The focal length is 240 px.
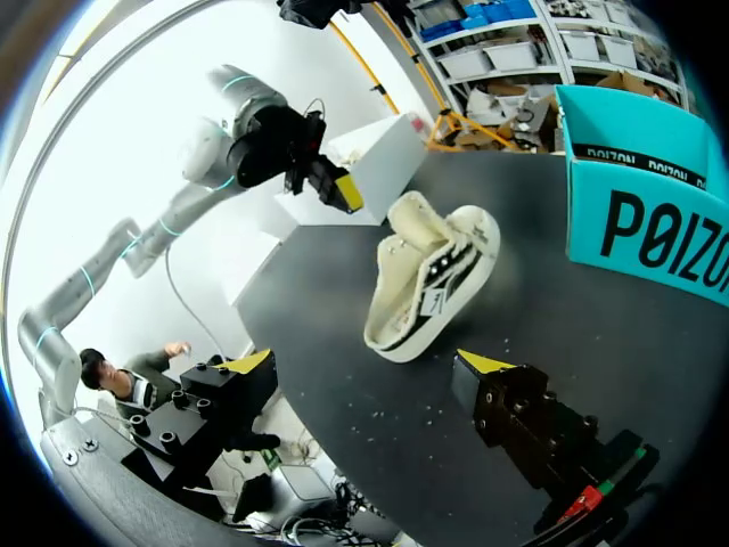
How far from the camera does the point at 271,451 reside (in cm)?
110.6

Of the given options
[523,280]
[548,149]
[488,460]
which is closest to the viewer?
[488,460]

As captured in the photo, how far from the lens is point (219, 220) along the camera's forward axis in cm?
133.3

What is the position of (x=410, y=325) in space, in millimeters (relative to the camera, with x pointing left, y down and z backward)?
(-52, 64, -274)

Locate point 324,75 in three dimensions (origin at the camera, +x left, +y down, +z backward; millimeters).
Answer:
(346, -1614, -1485)

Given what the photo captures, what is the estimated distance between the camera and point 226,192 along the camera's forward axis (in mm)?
362

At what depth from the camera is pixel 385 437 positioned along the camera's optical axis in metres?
0.250

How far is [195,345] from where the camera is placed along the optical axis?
136.3 cm

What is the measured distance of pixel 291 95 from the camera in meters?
1.382

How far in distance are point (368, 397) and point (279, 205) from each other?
5.126ft

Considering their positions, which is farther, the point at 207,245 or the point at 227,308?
the point at 227,308

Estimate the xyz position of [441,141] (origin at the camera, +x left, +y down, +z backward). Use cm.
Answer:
(-69.4, -118.8, -191.1)

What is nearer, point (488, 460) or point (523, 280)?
point (488, 460)

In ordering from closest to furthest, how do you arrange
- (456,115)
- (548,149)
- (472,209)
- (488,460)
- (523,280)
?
1. (488,460)
2. (523,280)
3. (472,209)
4. (548,149)
5. (456,115)

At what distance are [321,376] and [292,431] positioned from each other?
3.791 ft

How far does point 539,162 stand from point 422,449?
537 millimetres

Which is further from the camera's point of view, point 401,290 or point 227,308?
point 227,308

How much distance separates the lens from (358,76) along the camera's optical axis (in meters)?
1.688

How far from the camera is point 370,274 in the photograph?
0.452 meters

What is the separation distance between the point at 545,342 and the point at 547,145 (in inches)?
65.51

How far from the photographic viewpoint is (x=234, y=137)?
0.844ft

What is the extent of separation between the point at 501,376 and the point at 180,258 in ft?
5.531

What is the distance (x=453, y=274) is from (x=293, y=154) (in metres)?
0.240
